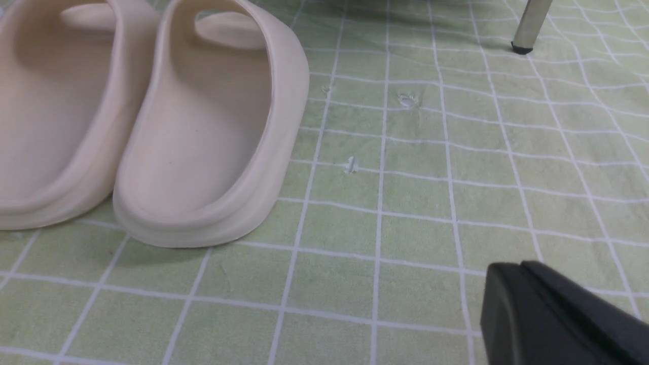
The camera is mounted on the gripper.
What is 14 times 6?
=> 84
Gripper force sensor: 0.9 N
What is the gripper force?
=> 0.9 N
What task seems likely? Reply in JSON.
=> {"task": "pick up or tidy the slippers"}
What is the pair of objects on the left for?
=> wearing on the feet
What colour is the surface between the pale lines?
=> pale green
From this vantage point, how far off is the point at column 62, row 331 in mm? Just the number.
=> 224
